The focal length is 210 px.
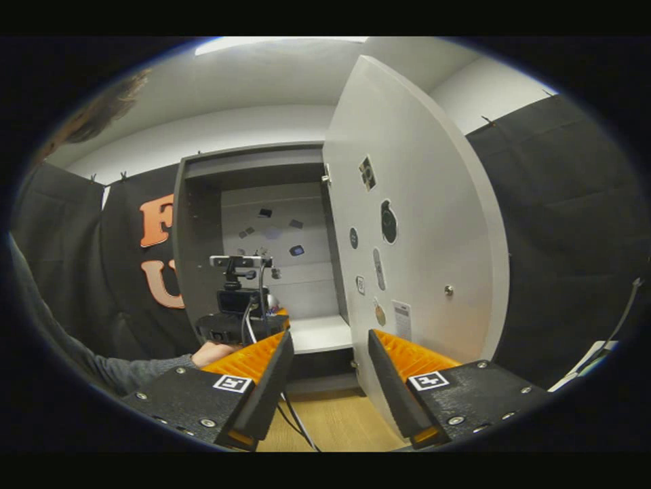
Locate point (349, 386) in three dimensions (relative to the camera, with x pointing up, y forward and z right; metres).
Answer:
(-0.517, 0.506, 0.079)

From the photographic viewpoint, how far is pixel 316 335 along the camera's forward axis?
1.914 feet

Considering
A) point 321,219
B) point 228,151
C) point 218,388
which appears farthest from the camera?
point 321,219

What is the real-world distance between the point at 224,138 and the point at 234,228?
29.77 inches

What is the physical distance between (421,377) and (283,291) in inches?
30.11

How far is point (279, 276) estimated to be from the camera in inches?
30.99

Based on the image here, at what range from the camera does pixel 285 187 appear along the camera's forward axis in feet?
2.647

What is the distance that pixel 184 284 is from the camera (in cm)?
37.2

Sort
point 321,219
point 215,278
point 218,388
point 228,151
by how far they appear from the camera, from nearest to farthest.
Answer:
point 218,388
point 228,151
point 215,278
point 321,219

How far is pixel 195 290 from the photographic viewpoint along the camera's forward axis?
1.422 ft

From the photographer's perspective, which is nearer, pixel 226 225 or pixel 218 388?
pixel 218 388

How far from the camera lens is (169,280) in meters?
0.786

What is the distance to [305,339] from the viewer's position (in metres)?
0.560

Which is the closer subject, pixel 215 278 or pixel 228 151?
pixel 228 151

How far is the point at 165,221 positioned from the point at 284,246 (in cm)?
67.4

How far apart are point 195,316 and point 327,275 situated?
0.541 meters

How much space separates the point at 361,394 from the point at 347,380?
9.2 cm

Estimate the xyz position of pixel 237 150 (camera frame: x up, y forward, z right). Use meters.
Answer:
(0.289, 0.446, -0.232)

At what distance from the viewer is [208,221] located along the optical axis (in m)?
0.592

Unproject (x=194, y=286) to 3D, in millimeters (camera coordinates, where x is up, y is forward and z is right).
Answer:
(-115, 433, -335)

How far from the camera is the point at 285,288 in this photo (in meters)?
0.787

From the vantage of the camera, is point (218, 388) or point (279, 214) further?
point (279, 214)

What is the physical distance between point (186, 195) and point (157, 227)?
2.020ft
